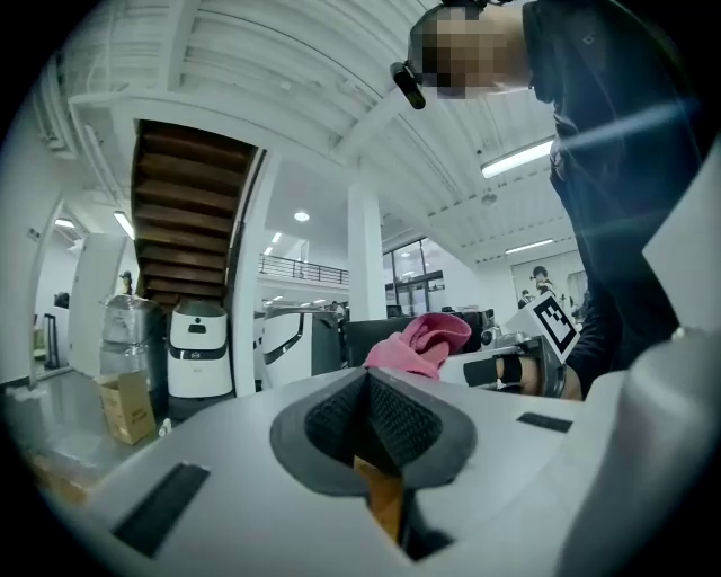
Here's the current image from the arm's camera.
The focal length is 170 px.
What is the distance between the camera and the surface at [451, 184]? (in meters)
2.16 m
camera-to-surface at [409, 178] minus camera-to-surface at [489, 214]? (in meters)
-0.72 m
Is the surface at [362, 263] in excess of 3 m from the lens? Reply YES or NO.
NO
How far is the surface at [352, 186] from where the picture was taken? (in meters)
1.77 m
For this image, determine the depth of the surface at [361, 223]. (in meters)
1.55 m
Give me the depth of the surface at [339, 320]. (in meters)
1.68 m
